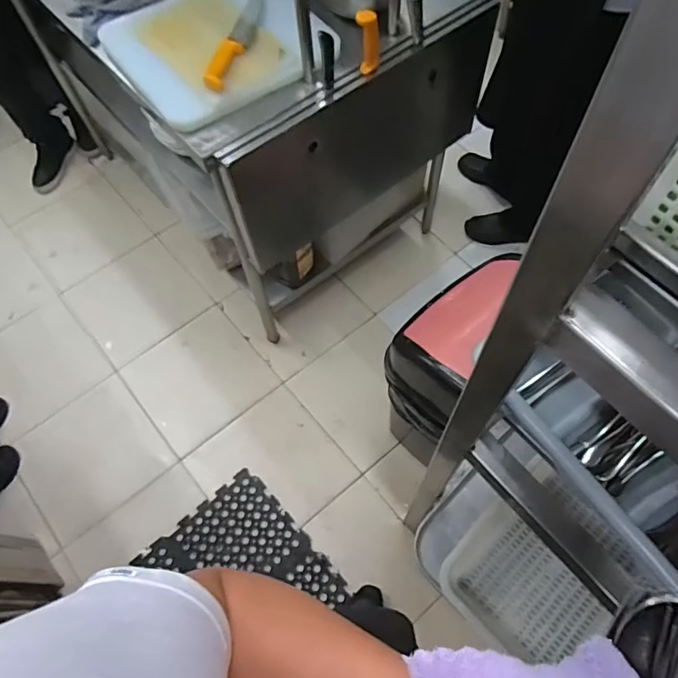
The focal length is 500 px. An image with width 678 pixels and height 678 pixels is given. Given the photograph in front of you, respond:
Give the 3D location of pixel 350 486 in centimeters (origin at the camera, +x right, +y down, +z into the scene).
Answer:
(3.7, 45.5, 148.4)

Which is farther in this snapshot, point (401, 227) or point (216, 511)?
point (401, 227)

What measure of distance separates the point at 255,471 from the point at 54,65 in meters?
1.519

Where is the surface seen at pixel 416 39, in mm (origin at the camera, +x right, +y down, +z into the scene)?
(168, -625, 1102)

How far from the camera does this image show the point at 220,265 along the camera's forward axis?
159.8 centimetres

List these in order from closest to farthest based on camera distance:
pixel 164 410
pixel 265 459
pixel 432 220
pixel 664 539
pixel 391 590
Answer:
pixel 664 539
pixel 391 590
pixel 265 459
pixel 164 410
pixel 432 220

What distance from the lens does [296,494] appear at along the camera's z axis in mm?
1467

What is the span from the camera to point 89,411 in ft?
5.467

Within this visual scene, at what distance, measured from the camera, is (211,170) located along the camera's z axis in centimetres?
101.5

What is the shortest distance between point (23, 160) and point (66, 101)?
12.34 inches

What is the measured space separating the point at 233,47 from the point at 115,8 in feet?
1.009

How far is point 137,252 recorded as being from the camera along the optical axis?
6.123 feet

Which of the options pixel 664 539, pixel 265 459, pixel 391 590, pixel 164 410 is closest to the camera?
pixel 664 539

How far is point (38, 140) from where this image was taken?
6.893 ft

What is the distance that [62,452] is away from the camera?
1.606m

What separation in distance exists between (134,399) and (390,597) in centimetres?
103.6

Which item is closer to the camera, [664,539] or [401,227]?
[664,539]

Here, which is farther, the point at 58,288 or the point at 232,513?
the point at 58,288

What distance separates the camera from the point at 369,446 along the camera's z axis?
1.539 metres

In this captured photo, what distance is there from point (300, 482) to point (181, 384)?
54.8cm

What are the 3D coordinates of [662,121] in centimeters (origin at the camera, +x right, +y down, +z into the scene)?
(13.3, -8.8, 20.4)

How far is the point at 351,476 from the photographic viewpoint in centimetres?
149.5

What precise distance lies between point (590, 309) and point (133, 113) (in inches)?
58.80
